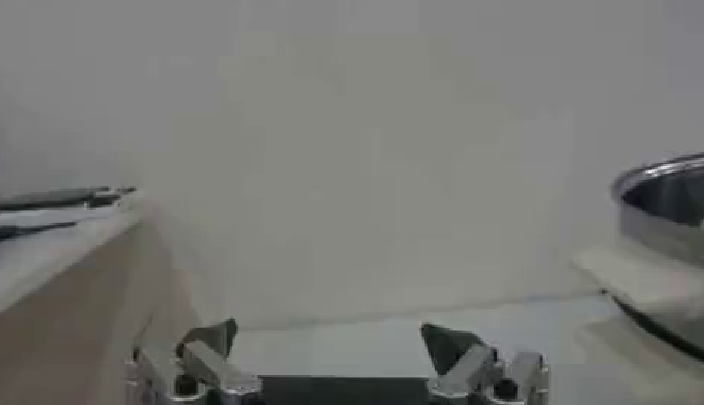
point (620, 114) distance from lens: 0.631 m.
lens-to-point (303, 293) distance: 0.696 m.
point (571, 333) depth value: 0.593 m.
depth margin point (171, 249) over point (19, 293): 0.292 m.
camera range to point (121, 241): 0.680 m.
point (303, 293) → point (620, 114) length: 0.471 m.
